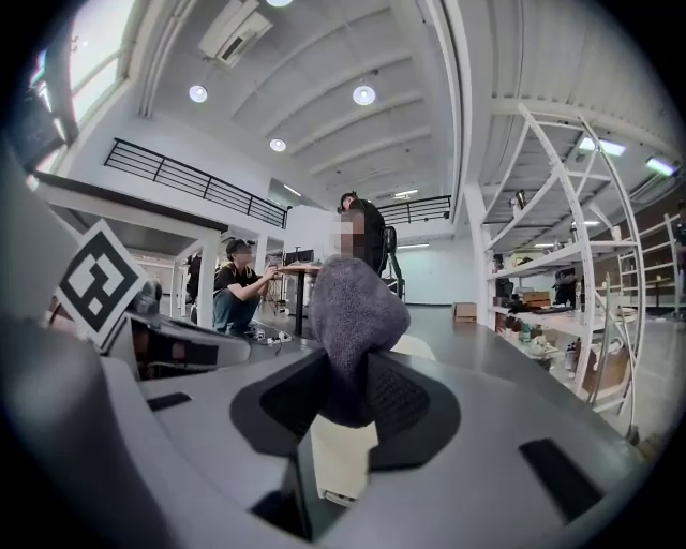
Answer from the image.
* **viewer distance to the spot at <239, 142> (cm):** 410.8
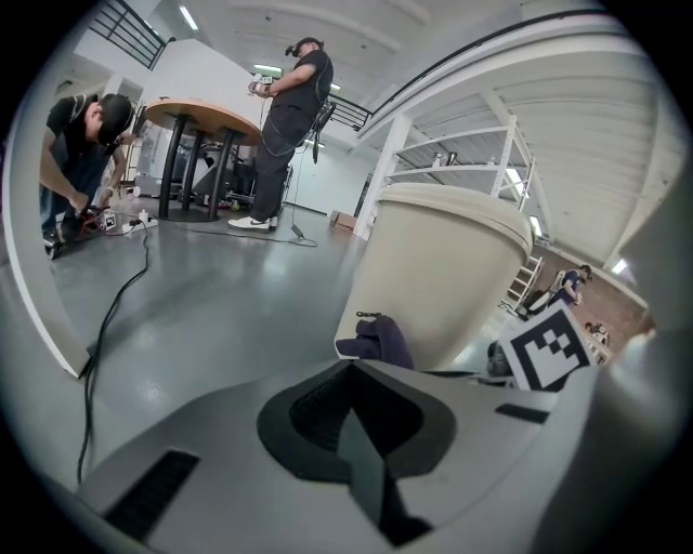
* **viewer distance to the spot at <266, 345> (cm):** 34.2
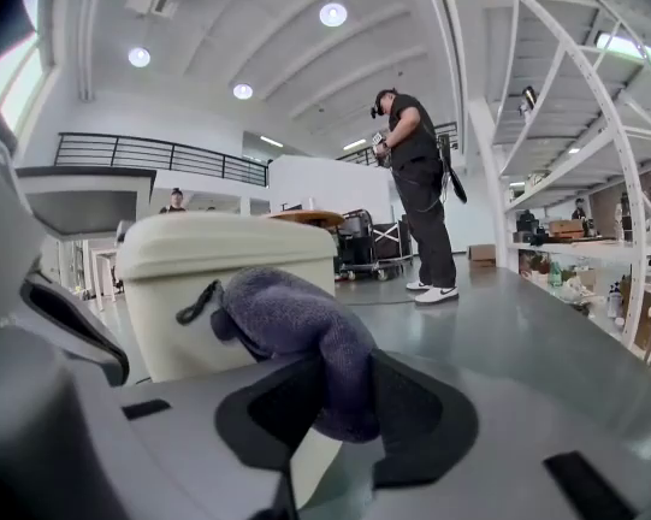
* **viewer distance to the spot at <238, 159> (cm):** 504.2
